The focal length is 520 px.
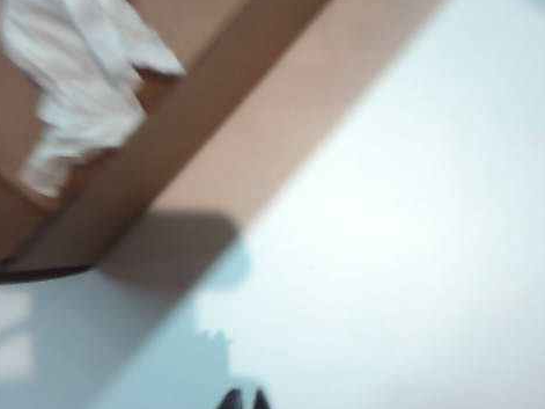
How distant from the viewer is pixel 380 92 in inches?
7.00

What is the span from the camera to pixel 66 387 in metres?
0.18

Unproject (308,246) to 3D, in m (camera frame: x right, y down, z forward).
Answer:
(0.012, 0.014, 0.178)

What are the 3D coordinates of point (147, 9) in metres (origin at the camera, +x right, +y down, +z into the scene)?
(-0.042, -0.065, 0.177)

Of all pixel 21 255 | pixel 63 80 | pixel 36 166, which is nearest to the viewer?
pixel 21 255

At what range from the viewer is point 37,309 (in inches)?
7.05

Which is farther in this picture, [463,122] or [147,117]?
[463,122]

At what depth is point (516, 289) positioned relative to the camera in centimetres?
17.6

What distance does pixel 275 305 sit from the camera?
17.8 centimetres

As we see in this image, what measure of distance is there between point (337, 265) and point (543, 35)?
0.11 m

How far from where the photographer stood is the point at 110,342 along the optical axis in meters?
0.18

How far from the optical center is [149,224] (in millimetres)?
179

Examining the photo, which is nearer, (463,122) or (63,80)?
(63,80)

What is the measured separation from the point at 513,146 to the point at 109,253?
0.14 meters

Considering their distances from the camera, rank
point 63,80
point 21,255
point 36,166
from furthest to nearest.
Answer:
point 36,166 > point 63,80 > point 21,255

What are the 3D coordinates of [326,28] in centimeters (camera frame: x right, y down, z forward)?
(1.9, -6.0, 17.8)

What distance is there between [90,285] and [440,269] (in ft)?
0.39

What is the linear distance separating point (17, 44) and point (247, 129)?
0.232 ft

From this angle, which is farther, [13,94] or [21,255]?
[13,94]

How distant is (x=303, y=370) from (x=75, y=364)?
76 millimetres

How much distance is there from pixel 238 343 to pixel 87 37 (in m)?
0.10

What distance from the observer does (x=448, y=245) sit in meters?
0.18

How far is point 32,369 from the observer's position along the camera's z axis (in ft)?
0.59
